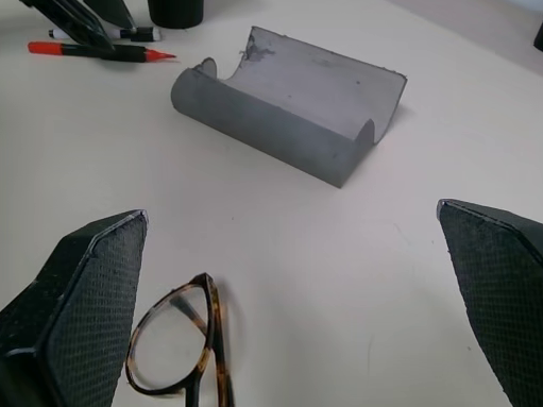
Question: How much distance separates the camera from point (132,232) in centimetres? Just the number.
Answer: 9.2

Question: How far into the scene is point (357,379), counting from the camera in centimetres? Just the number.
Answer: 18.4

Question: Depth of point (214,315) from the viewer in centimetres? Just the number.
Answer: 20.2

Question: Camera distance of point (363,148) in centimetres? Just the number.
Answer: 29.8

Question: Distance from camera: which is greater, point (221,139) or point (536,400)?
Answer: point (221,139)

